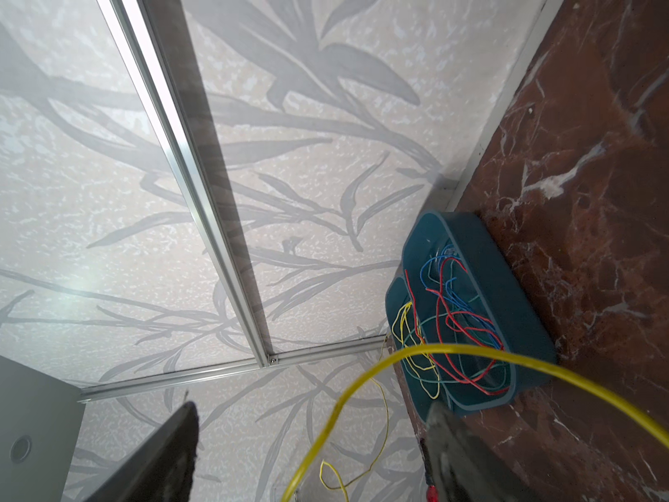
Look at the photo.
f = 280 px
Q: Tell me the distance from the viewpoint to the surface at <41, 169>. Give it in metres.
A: The depth is 0.311 m.
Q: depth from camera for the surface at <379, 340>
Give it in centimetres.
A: The camera is 93.7 cm from the surface at <379, 340>.
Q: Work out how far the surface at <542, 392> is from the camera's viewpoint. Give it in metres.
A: Around 0.356 m.
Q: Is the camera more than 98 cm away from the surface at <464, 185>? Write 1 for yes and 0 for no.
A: 0
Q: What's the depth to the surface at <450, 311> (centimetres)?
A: Roughly 45.9 cm from the viewpoint.
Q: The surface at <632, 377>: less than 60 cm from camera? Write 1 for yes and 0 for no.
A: 1
